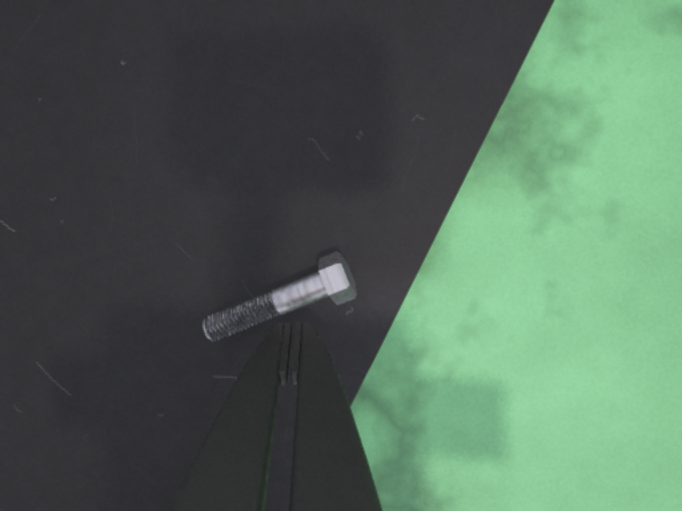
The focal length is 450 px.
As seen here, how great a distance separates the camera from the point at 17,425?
15.3cm

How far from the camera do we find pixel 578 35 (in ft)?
0.412

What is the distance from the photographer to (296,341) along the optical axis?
11.6cm

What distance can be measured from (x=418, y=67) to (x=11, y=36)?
14.0 cm

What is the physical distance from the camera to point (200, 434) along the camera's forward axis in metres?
0.142

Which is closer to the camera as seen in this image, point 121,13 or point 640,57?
point 640,57

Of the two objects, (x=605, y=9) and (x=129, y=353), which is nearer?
(x=605, y=9)

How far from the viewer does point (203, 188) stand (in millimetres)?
142

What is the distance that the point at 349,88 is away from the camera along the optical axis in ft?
0.440

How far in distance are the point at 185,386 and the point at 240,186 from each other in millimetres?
66

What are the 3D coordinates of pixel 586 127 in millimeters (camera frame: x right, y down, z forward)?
(69, -36, 125)

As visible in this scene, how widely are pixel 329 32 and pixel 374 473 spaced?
13.4cm

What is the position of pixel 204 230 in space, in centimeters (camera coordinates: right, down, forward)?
(-4.3, -0.8, 14.2)

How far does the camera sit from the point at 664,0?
0.400 ft

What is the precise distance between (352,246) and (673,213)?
0.289 feet

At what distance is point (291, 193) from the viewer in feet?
0.450
